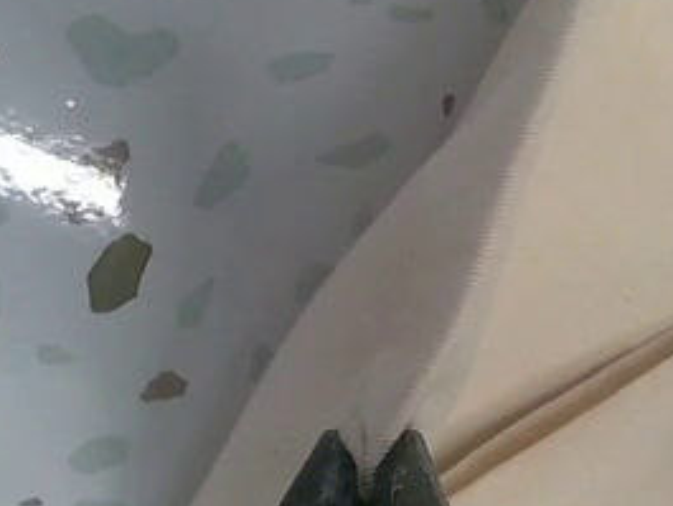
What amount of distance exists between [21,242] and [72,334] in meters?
0.025

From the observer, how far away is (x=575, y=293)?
10.87 inches

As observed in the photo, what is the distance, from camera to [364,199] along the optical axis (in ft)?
0.790

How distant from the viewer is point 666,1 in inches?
9.67

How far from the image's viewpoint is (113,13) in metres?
0.202

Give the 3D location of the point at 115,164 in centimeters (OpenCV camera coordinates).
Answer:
(-4.6, -1.9, 21.6)

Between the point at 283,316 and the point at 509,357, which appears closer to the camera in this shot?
the point at 283,316

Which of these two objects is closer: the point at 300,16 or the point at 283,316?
the point at 300,16

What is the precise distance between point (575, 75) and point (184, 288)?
4.30 inches

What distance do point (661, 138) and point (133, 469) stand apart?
6.44 inches

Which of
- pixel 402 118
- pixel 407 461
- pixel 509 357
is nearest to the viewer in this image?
pixel 407 461

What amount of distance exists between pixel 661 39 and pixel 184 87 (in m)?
0.123

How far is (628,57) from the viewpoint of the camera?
24.9 cm

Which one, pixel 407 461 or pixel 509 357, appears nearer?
pixel 407 461

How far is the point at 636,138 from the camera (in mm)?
261

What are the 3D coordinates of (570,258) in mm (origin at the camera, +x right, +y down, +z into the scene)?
(65, 1, 270)

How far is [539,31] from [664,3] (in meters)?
0.037

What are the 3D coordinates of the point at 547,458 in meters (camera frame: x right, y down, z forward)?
(0.062, 0.061, 0.286)

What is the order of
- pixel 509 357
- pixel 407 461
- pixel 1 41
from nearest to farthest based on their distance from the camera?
pixel 407 461 < pixel 1 41 < pixel 509 357

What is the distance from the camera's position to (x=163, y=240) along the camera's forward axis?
22.8 cm

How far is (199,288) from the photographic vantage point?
0.236 m

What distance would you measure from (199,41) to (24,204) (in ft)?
0.163

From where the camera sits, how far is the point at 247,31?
0.698 feet
